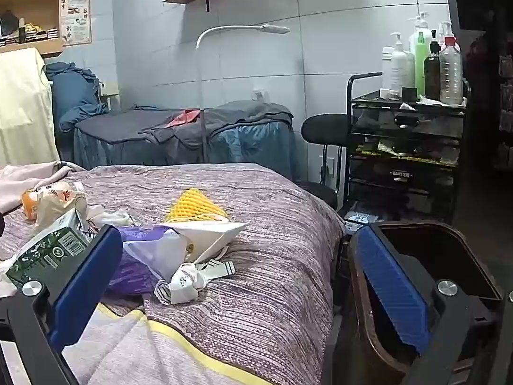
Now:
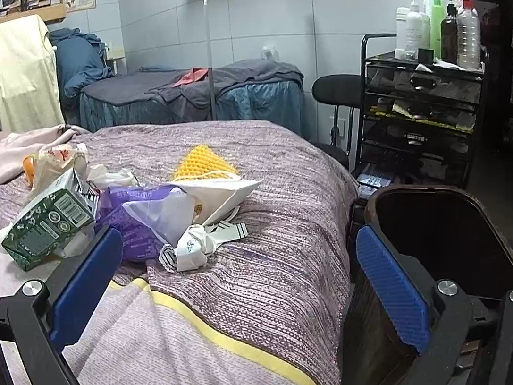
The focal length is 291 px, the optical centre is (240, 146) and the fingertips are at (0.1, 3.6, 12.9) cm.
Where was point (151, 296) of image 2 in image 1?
[148, 325]
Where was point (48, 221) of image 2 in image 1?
[52, 255]
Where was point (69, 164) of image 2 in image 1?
[70, 204]
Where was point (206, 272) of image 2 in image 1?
[196, 304]
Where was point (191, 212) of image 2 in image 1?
[184, 251]
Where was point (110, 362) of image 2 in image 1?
[111, 380]
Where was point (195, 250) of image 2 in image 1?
[187, 286]
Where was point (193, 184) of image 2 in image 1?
[185, 226]
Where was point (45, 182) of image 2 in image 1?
[48, 220]
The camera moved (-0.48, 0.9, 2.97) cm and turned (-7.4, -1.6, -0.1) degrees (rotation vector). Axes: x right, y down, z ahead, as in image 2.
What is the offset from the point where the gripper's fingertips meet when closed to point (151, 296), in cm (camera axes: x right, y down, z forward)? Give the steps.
Match in image 1: (148, 325)
Lens distortion: too large to triangulate
Estimated depth ~ 19.7 cm
Right of the camera ~ -6.9 cm
Down from the camera ~ 11.6 cm
Offset = (right, down, depth) - fingertips = (-6.9, 11.6, 19.7) - (0.1, 3.6, 12.9) = (-7.0, 8.0, 6.8) cm
Would closing now pinch that exact spot? no
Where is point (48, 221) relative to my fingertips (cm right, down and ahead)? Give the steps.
Match in image 1: (52, 255)
Lens distortion: too large to triangulate
Estimated depth ~ 22.1 cm
Right of the camera ~ -17.8 cm
Down from the camera ~ 6.9 cm
Offset = (right, down, depth) - fingertips = (-17.8, 6.9, 22.1) - (0.1, 3.6, 12.9) = (-17.9, 3.3, 9.2) cm
Would closing now pinch that exact spot? no
